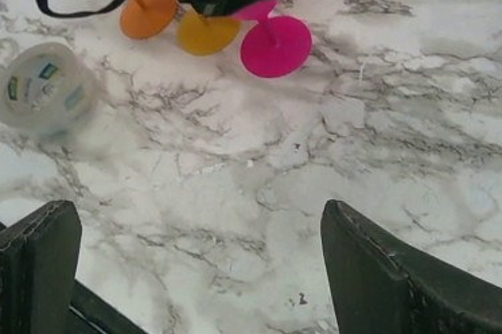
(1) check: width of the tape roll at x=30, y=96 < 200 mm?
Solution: Yes.
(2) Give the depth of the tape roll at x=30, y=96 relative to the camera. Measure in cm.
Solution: Around 62.1 cm.
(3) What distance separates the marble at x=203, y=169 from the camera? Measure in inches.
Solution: Depth: 20.1 in.
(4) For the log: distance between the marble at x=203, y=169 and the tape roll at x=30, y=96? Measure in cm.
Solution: Best guess: 24.9 cm.
